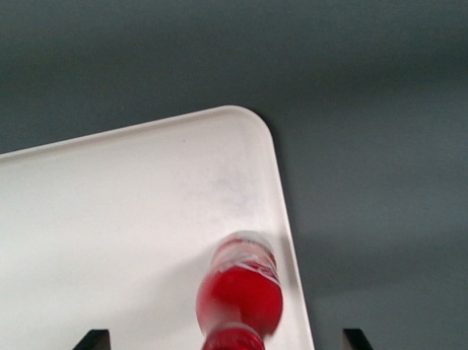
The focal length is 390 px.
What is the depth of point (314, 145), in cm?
32.7
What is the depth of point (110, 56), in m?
0.320
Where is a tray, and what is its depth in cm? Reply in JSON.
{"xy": [51, 242], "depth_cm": 33.3}
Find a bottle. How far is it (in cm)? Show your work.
Location: (240, 293)
Edge pixels: (197, 317), (279, 317)
Apparent span = 279 − 197 = 82 px
Actual span ≈ 4.6 cm
Distance = focal length × actual span ÷ apparent span = 390 × 4.6 ÷ 82 = 21.9 cm
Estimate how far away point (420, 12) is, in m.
0.317
